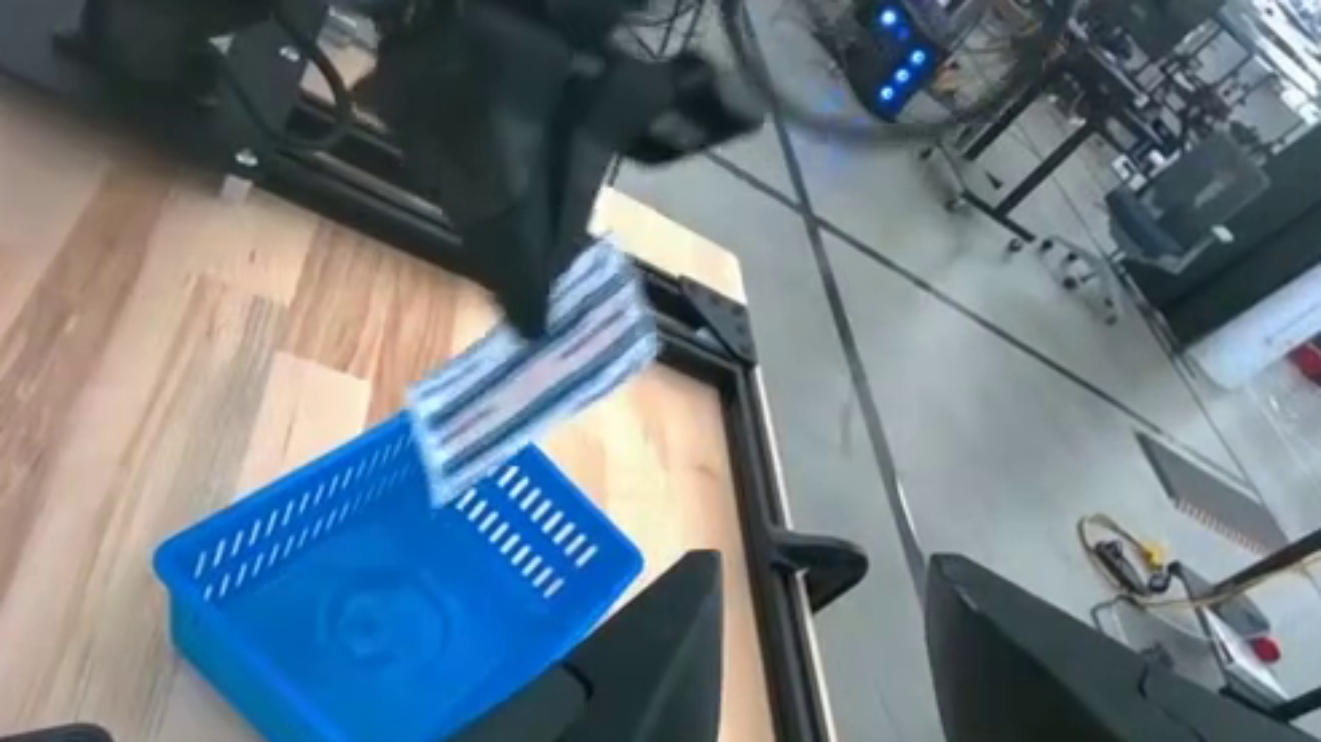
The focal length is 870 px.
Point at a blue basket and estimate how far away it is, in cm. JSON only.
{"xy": [376, 609], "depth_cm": 35.0}
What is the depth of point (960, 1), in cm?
423.6
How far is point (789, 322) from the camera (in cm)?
261.9
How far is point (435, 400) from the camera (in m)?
0.245
